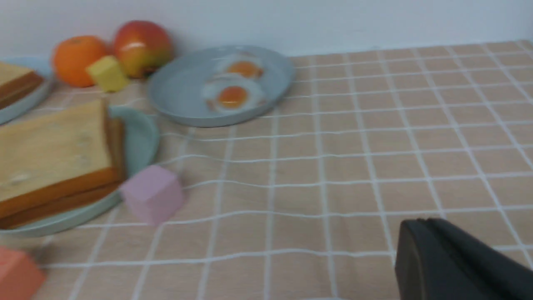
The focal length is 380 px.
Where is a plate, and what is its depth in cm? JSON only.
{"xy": [176, 81], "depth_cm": 51.7}
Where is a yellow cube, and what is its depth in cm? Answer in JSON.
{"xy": [106, 73], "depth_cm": 49.7}
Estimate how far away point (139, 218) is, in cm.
33.6
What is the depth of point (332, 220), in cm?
31.8
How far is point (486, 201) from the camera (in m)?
0.320
